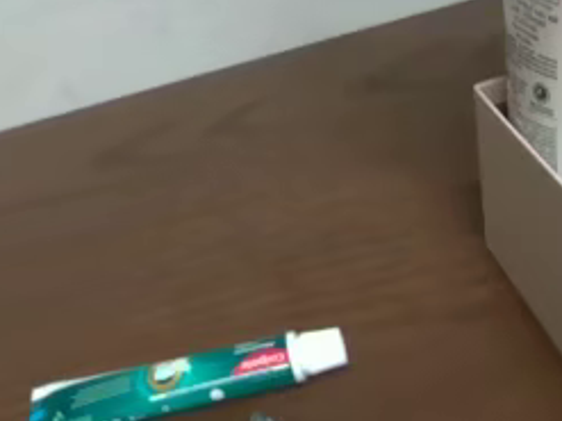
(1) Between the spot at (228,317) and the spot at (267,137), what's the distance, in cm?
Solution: roughly 17.2 cm
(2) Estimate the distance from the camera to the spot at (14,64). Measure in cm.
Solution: roughly 57.6 cm
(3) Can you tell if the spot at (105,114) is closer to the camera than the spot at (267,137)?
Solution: no
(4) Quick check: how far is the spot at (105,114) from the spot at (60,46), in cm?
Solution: roughly 6.4 cm
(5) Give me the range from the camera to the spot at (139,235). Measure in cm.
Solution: roughly 44.4 cm
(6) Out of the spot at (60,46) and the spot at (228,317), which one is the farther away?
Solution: the spot at (60,46)
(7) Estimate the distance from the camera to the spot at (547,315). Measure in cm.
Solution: roughly 31.2 cm
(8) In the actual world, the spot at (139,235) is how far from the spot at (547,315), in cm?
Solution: roughly 23.7 cm
